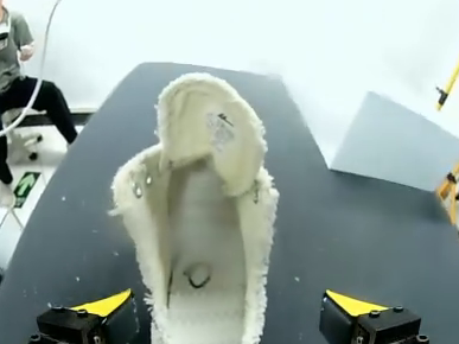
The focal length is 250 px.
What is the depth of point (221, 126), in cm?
17.5
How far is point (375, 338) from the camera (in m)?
0.062
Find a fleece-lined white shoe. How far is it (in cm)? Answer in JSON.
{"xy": [202, 294], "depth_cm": 19.2}
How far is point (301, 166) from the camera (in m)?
0.355
